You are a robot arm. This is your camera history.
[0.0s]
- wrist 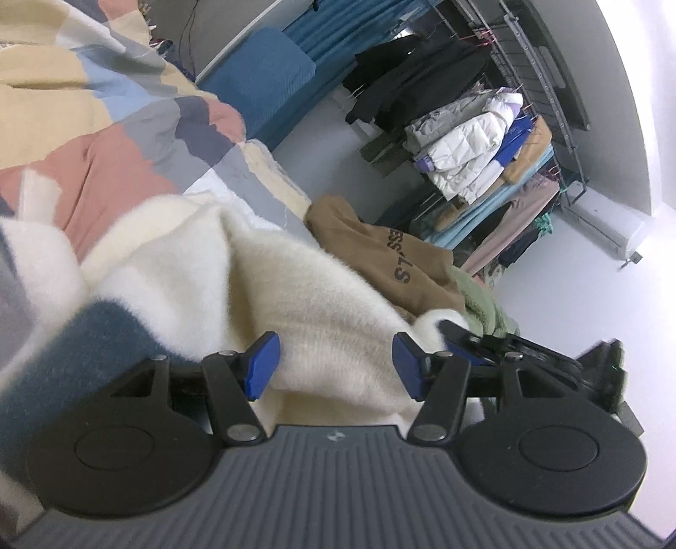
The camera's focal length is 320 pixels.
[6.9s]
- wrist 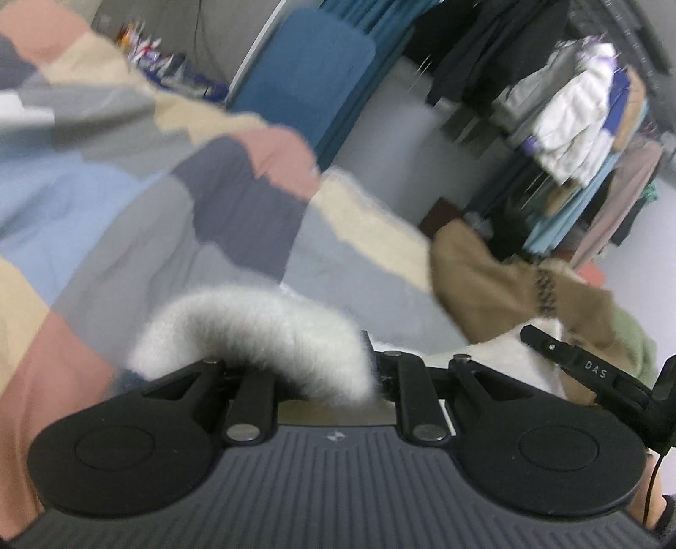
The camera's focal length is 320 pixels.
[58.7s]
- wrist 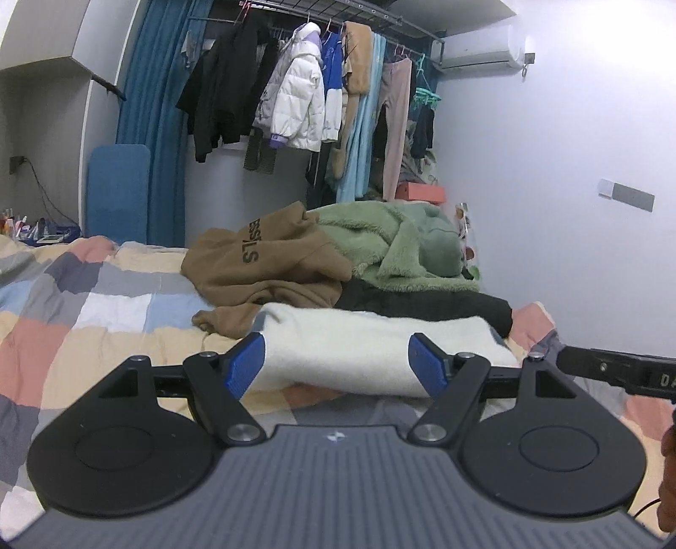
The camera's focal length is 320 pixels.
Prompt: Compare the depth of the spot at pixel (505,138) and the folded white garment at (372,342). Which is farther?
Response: The spot at pixel (505,138)

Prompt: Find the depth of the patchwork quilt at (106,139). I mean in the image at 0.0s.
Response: About 0.9 feet

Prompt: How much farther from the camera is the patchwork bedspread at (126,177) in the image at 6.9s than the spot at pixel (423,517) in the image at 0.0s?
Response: 0.5 feet

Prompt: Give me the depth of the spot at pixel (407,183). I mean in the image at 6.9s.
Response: About 7.0 feet

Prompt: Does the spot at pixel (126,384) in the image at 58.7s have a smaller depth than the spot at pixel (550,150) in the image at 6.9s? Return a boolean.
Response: True

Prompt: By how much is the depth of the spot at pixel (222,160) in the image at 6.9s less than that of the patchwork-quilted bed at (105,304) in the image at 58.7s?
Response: 1.0 feet

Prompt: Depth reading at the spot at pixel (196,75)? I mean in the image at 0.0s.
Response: About 3.8 feet

